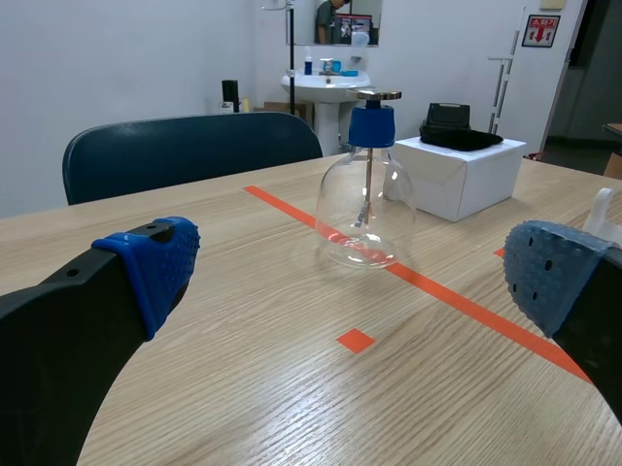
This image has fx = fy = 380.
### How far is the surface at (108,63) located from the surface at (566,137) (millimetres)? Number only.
4154

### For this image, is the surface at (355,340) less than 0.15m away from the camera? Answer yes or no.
No

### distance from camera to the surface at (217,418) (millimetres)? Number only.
209

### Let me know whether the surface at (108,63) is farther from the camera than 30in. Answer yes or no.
Yes

